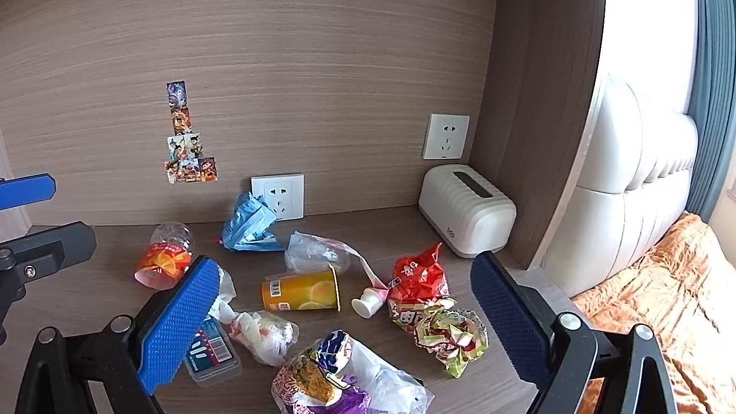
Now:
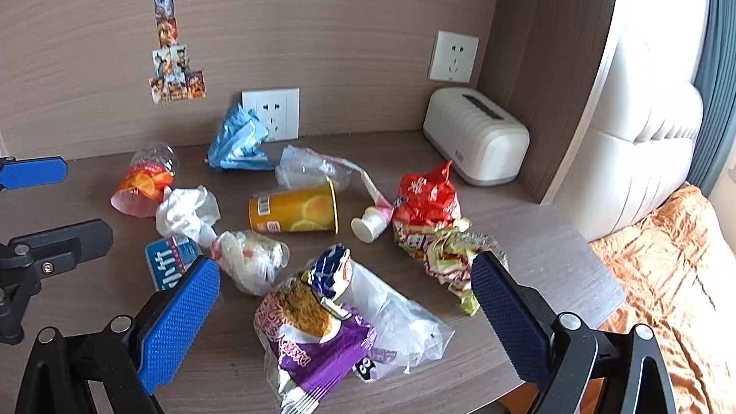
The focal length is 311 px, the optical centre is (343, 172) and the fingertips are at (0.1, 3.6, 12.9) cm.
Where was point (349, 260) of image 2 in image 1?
[349, 341]
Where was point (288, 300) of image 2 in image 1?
[300, 374]
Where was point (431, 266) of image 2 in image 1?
[419, 340]
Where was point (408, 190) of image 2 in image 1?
[401, 272]
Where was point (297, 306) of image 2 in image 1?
[307, 378]
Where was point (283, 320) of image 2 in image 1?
[296, 389]
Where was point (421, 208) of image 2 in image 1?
[412, 288]
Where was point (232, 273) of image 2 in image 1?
[251, 348]
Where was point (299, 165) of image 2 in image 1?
[305, 252]
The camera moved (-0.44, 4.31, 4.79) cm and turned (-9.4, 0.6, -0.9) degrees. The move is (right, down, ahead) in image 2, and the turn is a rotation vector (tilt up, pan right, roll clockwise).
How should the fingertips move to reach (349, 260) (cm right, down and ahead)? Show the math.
Same point in image 1: (349, 341)
Lens distortion: too large to triangulate
Depth: about 21.5 cm
Right of the camera: about 0.4 cm
Down from the camera: about 6.3 cm
From the fingertips = (right, down, depth) - fingertips = (0.4, 6.3, 21.5) - (0.1, 3.6, 12.9) = (0.3, 2.7, 8.6) cm
Between the fingers? no
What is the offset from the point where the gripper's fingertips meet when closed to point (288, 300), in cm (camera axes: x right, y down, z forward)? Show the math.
Same point in image 1: (300, 374)
Lens distortion: too large to triangulate
Depth: about 18.4 cm
Right of the camera: about -3.5 cm
Down from the camera: about 8.1 cm
From the fingertips = (right, down, depth) - fingertips = (-3.5, 8.1, 18.4) - (0.1, 3.6, 12.9) = (-3.6, 4.5, 5.5) cm
Between the fingers? no
